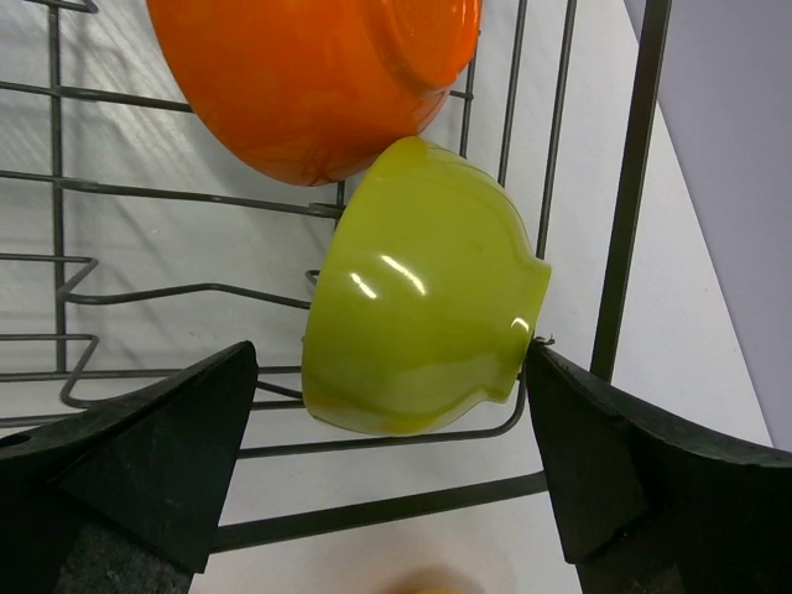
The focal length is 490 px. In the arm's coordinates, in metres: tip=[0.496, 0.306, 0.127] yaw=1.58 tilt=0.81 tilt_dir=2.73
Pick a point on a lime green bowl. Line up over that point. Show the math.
Lime green bowl: pixel (421, 291)
Spot straight below the gripper: (388, 354)
Error right in the picture ~ 0.004 m
Error up in the picture ~ 0.021 m
Picture right, in the arm's axes = (cos(yaw), sin(yaw)) = (cos(1.58), sin(1.58)) = (-0.009, 1.000)
Picture up, in the arm's axes = (-sin(yaw), cos(yaw)) = (-1.000, -0.009)
Move = error right * picture right + error up * picture up = 0.004 * (-0.009, 1.000) + 0.021 * (-1.000, -0.009) = (-0.021, 0.004) m
New position = tip + move = (0.496, 0.306) + (-0.021, 0.004) = (0.475, 0.310) m
Length of the move = sqrt((-0.021)**2 + 0.004**2) = 0.021 m
Lined up already (within 0.02 m)? 0.021 >= 0.02, so no
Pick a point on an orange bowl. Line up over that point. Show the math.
Orange bowl: pixel (309, 74)
Spot straight below the gripper: (388, 354)
Error right in the picture ~ -0.021 m
Error up in the picture ~ 0.079 m
Picture right, in the arm's axes = (cos(yaw), sin(yaw)) = (cos(1.58), sin(1.58)) = (-0.009, 1.000)
Picture up, in the arm's axes = (-sin(yaw), cos(yaw)) = (-1.000, -0.009)
Move = error right * picture right + error up * picture up = -0.021 * (-0.009, 1.000) + 0.079 * (-1.000, -0.009) = (-0.079, -0.022) m
New position = tip + move = (0.496, 0.306) + (-0.079, -0.022) = (0.417, 0.284) m
Length of the move = sqrt((-0.079)**2 + (-0.022)**2) = 0.082 m
Lined up already (within 0.02 m)? 0.082 >= 0.02, so no
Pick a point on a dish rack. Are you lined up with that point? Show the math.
Dish rack: pixel (631, 186)
Spot straight below the gripper: (388, 354)
Error right in the picture ~ 0.089 m
Error up in the picture ~ 0.052 m
Picture right, in the arm's axes = (cos(yaw), sin(yaw)) = (cos(1.58), sin(1.58)) = (-0.009, 1.000)
Picture up, in the arm's axes = (-sin(yaw), cos(yaw)) = (-1.000, -0.009)
Move = error right * picture right + error up * picture up = 0.089 * (-0.009, 1.000) + 0.052 * (-1.000, -0.009) = (-0.053, 0.089) m
New position = tip + move = (0.496, 0.306) + (-0.053, 0.089) = (0.443, 0.395) m
Length of the move = sqrt((-0.053)**2 + 0.089**2) = 0.104 m
Lined up (within 0.02 m)? 0.104 >= 0.02, so no
